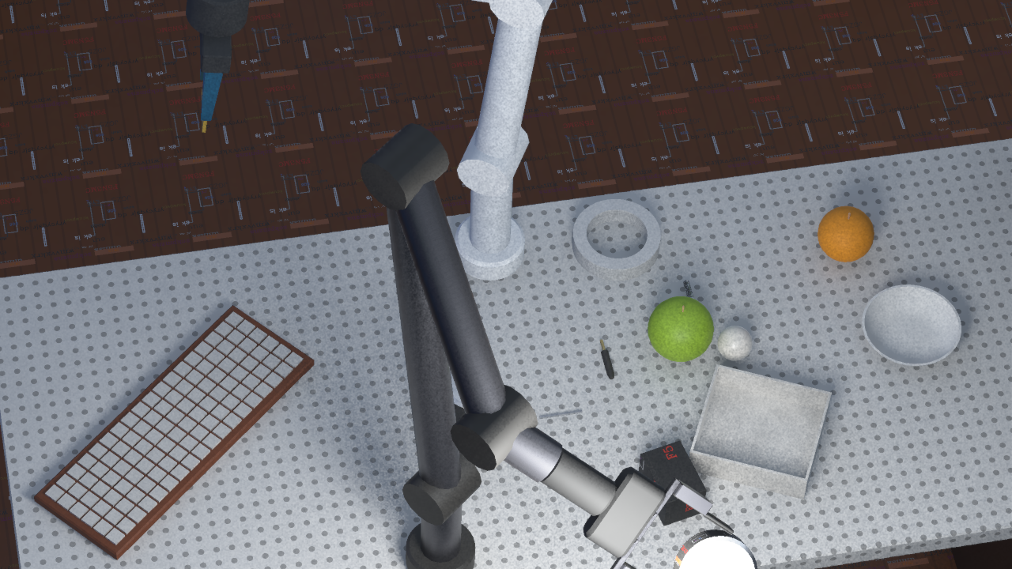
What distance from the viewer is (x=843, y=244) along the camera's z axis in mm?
4316

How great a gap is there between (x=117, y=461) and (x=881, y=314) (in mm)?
952

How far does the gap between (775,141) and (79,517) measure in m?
1.907

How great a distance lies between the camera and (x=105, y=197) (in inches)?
219.35

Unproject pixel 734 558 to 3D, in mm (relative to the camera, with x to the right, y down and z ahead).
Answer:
(238, 286, 3648)

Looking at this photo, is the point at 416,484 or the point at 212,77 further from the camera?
the point at 212,77

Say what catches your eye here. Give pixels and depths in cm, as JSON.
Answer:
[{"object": "keyboard", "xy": [174, 432], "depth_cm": 416.5}, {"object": "tray", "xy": [760, 431], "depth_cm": 420.5}]

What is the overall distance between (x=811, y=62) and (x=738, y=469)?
5.747ft

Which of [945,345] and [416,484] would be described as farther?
[945,345]

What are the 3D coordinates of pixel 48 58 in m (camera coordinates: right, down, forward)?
(-0.750, -0.372, 5.737)

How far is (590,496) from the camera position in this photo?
141.84 inches

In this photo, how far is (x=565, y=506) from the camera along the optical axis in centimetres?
413.9

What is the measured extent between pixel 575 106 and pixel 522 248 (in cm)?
141.1

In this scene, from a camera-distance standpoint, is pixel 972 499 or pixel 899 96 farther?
pixel 899 96

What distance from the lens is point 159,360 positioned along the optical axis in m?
4.246

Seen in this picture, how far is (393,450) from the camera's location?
4179 mm

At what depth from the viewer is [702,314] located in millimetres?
4226

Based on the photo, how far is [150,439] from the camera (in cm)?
415.8
